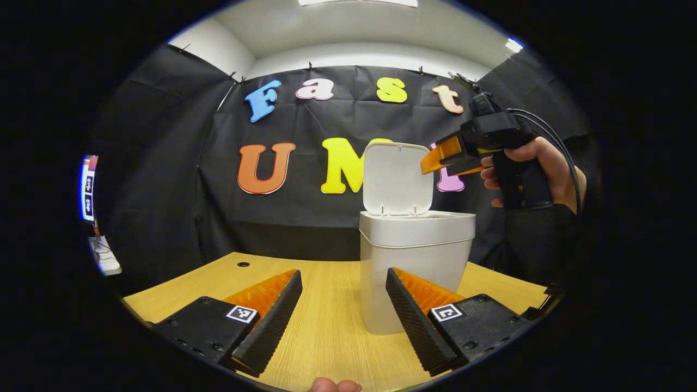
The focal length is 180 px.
Which of these is closer to the viewer: the wooden desk seen at column 326, row 326 or point column 340, row 141? the wooden desk seen at column 326, row 326
closer to camera: point column 251, row 309 or point column 362, row 196? point column 251, row 309
Tell me if point column 291, row 135 is beyond 30 cm from the camera. yep
What's the camera depth reading for point column 201, row 211, in cm? about 62.3 cm
Find the depth of point column 251, row 96. Answer in cm. about 74.4 cm
